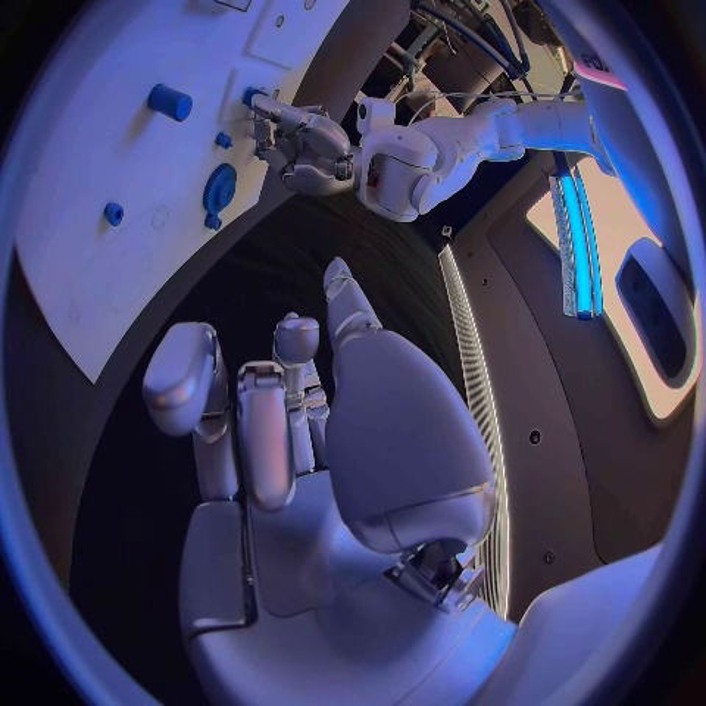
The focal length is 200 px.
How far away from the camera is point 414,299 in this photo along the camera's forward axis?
5.172 feet

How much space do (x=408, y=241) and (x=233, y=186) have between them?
7.545 feet

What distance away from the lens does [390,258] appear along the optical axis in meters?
1.63

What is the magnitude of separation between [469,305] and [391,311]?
3.914 feet

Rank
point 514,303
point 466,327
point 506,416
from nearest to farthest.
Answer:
point 506,416 < point 514,303 < point 466,327

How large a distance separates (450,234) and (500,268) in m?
1.25

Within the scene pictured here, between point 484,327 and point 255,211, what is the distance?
194.6 centimetres

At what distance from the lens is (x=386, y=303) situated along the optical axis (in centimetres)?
128.3

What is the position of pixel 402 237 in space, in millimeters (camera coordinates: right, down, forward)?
(630, -1070, 2094)

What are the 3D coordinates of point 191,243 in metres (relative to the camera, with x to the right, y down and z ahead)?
(-0.227, -0.128, 0.219)

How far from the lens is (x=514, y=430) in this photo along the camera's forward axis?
1.06m

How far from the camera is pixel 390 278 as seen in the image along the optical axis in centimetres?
146.4

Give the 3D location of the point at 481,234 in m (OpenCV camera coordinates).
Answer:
(1.741, -1.235, 2.058)

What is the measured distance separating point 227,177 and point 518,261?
232.8cm

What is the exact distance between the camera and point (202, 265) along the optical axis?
29.2cm

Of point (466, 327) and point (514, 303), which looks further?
point (466, 327)

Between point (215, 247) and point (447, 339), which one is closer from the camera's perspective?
point (215, 247)

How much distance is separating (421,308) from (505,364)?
805mm

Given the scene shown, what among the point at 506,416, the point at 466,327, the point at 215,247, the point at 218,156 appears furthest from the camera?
the point at 466,327

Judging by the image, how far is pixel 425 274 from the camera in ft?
6.64

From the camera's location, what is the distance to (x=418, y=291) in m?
1.70

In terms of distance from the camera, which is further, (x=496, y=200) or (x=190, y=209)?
(x=496, y=200)

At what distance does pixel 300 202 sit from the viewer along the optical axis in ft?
3.80
